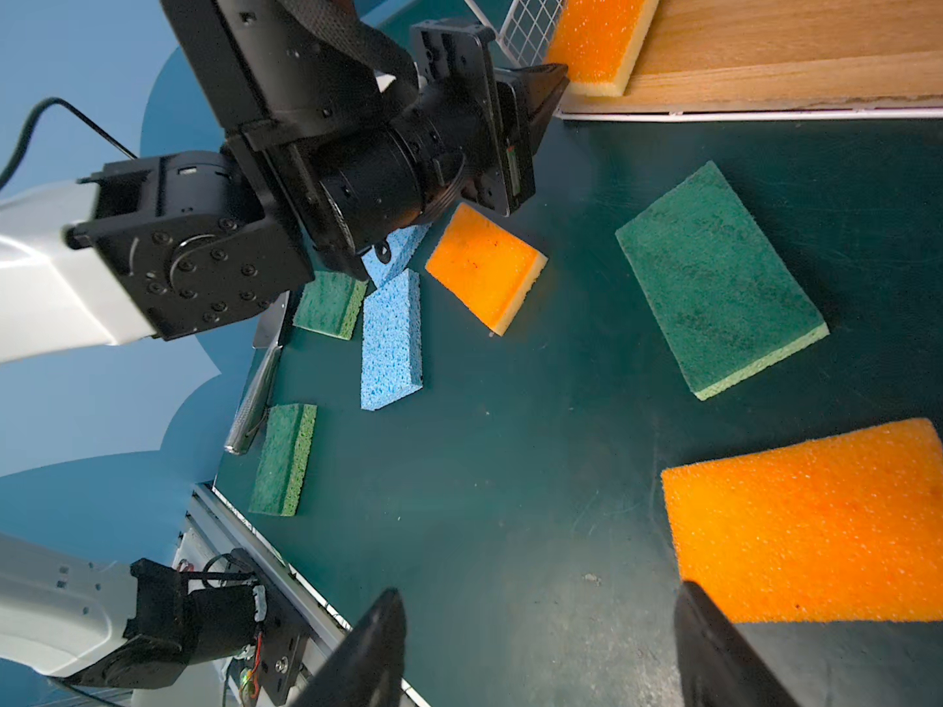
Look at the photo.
For the jaws to reach the orange sponge at pixel x=599, y=36, they need to travel five centimetres right, fifteen centimetres up and thirty-three centimetres forward.
